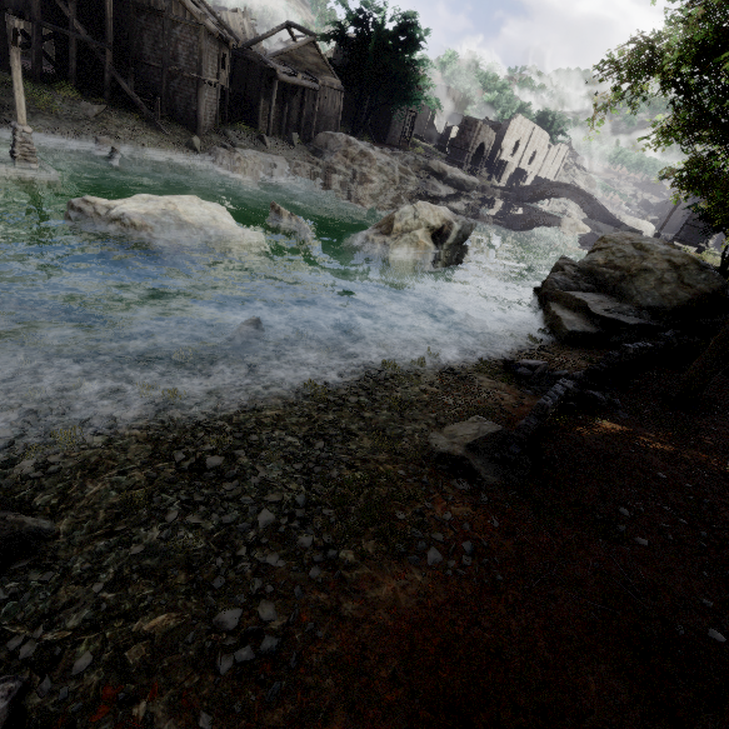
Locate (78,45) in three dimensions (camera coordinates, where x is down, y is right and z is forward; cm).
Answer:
(-2186, -1964, 2697)

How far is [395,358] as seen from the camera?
10.6 m

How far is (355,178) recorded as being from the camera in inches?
1394

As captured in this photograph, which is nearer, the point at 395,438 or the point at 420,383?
the point at 395,438

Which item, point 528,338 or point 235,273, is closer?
point 528,338

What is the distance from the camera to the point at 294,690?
3.21 metres

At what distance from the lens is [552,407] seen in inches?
285

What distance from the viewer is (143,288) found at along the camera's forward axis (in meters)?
12.2

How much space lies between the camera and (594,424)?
8.30 metres

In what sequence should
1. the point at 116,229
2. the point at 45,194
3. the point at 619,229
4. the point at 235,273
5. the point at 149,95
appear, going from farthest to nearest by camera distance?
the point at 619,229 > the point at 149,95 > the point at 45,194 > the point at 235,273 > the point at 116,229

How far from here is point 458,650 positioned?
3597mm

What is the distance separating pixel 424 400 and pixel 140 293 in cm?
924

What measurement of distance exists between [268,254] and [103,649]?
15.2m

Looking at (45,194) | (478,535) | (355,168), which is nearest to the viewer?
(478,535)

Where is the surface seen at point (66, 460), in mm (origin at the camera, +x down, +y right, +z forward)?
(1331, -4123, 5456)

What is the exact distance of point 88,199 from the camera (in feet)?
44.3

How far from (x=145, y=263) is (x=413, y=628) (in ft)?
45.0

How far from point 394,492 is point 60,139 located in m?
27.3

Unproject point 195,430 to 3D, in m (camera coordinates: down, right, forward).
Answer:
(1.08, -2.75, 6.45)

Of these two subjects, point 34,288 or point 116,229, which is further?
point 116,229

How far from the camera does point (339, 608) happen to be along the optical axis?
3.89 metres

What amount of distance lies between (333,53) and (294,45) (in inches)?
998

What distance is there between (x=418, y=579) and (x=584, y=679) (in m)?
1.61
